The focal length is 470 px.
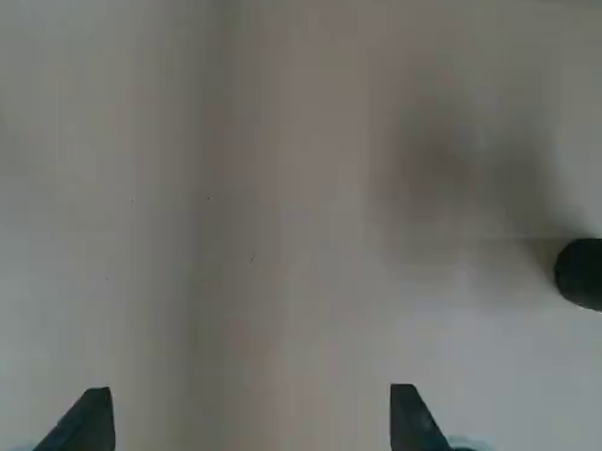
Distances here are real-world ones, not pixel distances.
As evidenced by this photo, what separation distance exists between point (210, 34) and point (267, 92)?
0.111 metres

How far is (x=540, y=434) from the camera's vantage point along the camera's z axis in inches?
25.75

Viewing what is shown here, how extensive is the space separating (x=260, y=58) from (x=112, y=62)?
0.659 ft

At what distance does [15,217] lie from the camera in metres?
0.616

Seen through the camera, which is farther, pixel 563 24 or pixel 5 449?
pixel 563 24

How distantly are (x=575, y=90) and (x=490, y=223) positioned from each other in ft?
0.718

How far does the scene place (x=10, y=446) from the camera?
0.617 meters

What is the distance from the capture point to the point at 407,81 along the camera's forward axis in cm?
64.4

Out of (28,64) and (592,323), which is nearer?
(28,64)

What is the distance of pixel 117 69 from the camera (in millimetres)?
624

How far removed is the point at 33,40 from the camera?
0.618 m

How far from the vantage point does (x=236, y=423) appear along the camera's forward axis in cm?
63.3

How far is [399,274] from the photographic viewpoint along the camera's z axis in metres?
0.644

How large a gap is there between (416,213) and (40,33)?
0.567 meters

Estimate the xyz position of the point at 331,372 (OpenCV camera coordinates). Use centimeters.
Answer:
(4.1, 20.0, 64.0)

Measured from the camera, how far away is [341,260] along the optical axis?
64.0 cm

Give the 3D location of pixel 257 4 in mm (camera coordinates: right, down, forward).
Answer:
(-59, -302, 634)

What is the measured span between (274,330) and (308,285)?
0.076 m

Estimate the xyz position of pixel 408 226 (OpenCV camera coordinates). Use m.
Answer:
(0.145, 0.001, 0.645)

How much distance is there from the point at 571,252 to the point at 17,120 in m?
0.761
